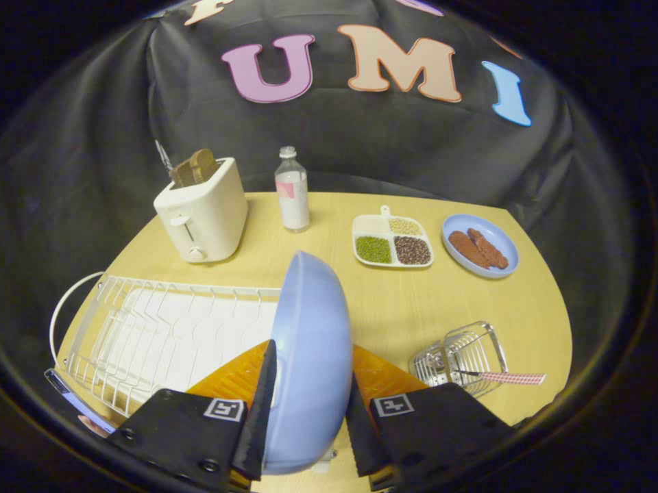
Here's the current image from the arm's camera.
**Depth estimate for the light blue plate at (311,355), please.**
3.1 in

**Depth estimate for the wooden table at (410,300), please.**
13.4 in

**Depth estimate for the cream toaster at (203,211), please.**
12.8 in

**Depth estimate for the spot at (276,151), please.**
26.5 in

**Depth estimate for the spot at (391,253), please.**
16.2 in

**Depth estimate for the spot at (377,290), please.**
14.1 in

